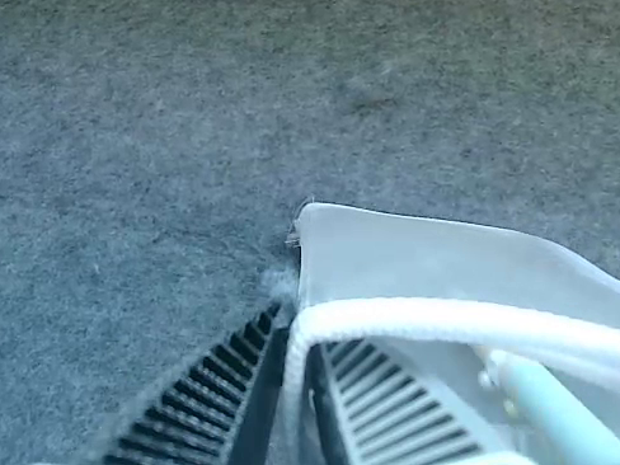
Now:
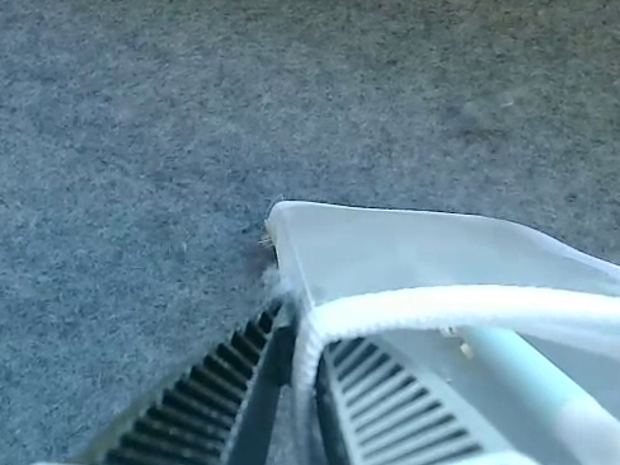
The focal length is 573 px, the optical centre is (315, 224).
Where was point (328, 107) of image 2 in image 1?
[222, 104]
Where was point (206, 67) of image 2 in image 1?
[93, 84]
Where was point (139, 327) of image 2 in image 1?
[61, 356]
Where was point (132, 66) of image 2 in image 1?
[17, 95]
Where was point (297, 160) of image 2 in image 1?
[199, 162]
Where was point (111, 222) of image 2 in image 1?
[17, 257]
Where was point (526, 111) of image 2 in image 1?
[413, 76]
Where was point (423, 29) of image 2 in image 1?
[305, 12]
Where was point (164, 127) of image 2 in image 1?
[59, 151]
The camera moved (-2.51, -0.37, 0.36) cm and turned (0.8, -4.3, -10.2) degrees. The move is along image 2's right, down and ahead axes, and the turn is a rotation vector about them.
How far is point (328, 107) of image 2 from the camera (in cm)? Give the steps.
Match in image 1: (222, 104)
Lens distortion: small
Without the rotation = (222, 104) rotated by (-0.8, 4.3, 10.2) degrees = (287, 103)
Shift in x = 287 − 328 = -41 px
Pixels from centre = 287 − 315 = -28 px
Depth = (focal length × move right − pixels from centre × move ahead) ÷ shift = (573 × (-2.51) − (-28) × 0.36) ÷ (-41) = (-1438.23 − (-10.08)) ÷ (-41) = -1428.15 ÷ (-41) = 34.8 cm
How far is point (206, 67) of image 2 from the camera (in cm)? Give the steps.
Match in image 1: (93, 84)
Lens distortion: small
Without the rotation = (93, 84) rotated by (-0.8, 4.3, 10.2) degrees = (168, 63)
Shift in x = 168 − 206 = -38 px
Pixels from centre = 168 − 315 = -147 px
Depth = (focal length × move right − pixels from centre × move ahead) ÷ shift = (573 × (-2.51) − (-147) × 0.36) ÷ (-38) = (-1438.23 − (-52.92)) ÷ (-38) = -1385.31 ÷ (-38) = 36.5 cm
